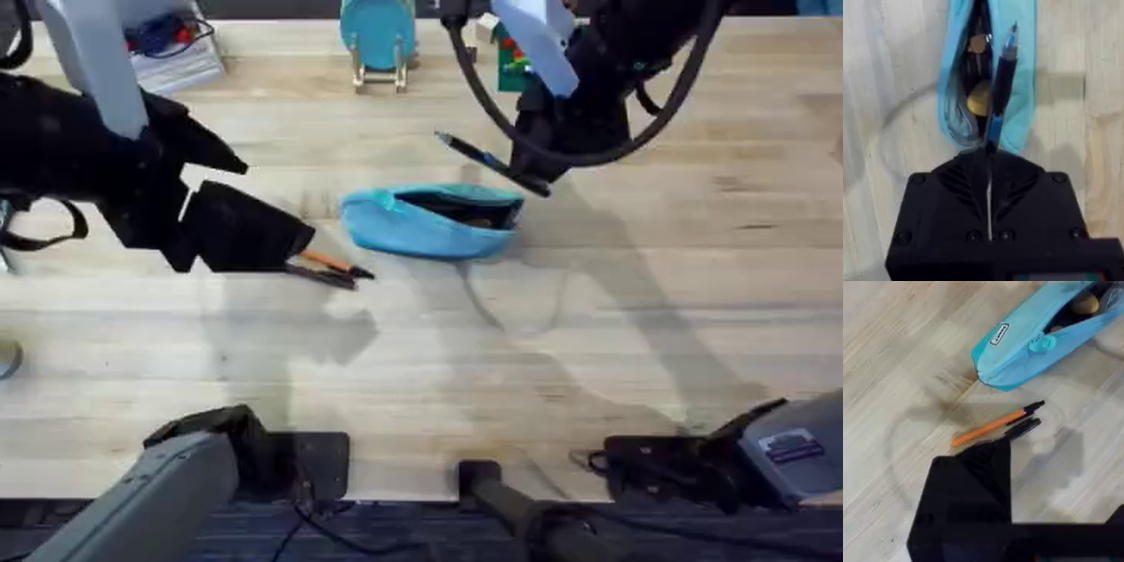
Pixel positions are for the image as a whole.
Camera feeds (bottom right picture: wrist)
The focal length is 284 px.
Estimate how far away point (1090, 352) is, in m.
0.434
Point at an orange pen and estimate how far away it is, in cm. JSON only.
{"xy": [990, 427], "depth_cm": 40.4}
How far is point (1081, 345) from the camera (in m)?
0.432
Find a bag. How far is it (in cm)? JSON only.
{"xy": [1022, 347], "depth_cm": 32.3}
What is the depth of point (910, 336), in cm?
39.8
